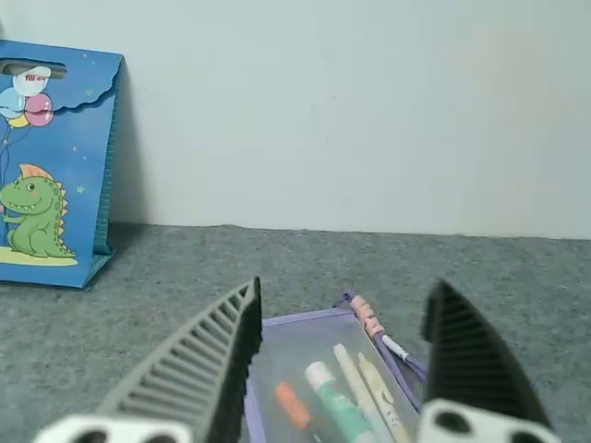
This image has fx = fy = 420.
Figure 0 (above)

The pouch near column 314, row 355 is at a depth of 38.2 cm.
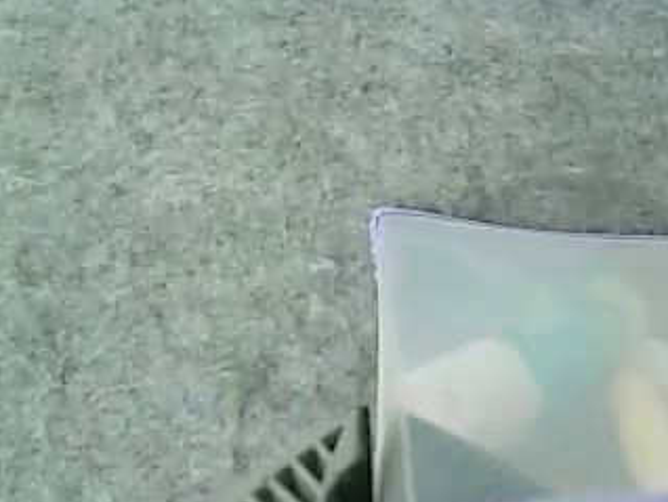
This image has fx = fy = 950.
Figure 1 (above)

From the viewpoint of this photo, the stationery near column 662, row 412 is 24.2 cm away.
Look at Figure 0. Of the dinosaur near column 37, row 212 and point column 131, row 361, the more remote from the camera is the dinosaur near column 37, row 212.
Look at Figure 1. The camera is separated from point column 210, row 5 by 31.5 cm.
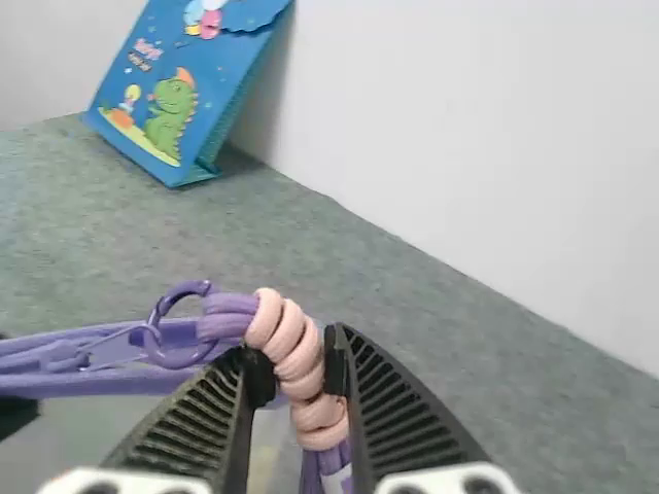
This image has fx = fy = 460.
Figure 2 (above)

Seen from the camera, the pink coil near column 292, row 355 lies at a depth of 12.4 cm.
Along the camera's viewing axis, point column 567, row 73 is 41.0 cm out.
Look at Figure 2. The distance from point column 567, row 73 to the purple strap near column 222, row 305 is 40.4 cm.
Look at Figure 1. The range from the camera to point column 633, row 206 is 28.3 cm.
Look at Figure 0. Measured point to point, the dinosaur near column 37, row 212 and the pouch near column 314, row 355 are 32.7 cm apart.
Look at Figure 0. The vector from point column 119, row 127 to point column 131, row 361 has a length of 28.2 cm.
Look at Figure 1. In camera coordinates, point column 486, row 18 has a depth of 30.7 cm.
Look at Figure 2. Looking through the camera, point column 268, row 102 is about 61.2 cm away.
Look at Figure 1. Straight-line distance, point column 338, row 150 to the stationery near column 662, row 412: 12.5 cm.
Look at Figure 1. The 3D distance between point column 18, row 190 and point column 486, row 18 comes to 15.4 cm.
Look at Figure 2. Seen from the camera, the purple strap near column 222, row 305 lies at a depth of 12.7 cm.
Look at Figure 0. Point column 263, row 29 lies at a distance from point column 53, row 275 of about 34.5 cm.
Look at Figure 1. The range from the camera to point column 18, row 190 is 29.9 cm.
